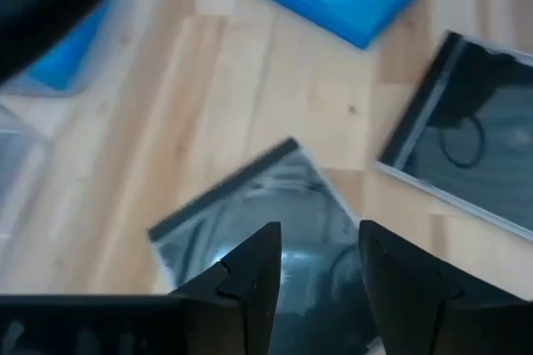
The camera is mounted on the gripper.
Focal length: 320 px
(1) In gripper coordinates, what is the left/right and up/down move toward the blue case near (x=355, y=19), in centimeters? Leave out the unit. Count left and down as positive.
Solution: (-4.2, -9.3)
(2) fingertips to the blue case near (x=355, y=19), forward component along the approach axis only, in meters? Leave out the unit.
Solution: 0.204
